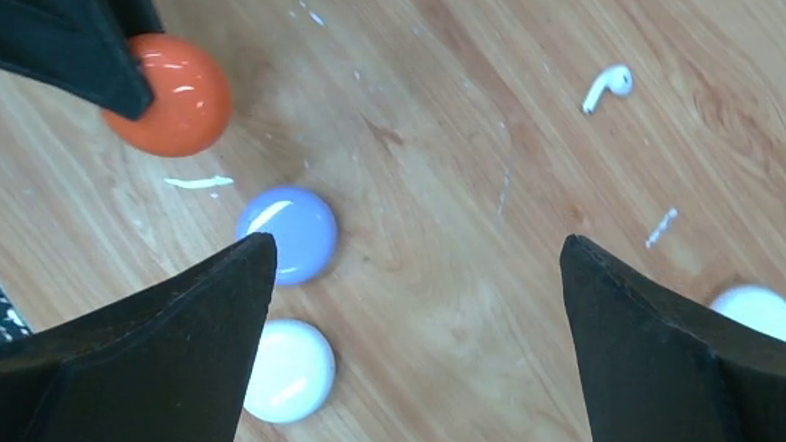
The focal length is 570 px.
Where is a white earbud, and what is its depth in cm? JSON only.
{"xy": [616, 80], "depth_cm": 31.0}
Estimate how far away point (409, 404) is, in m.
0.297
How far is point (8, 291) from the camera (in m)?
0.286
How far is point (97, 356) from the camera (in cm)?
7.4
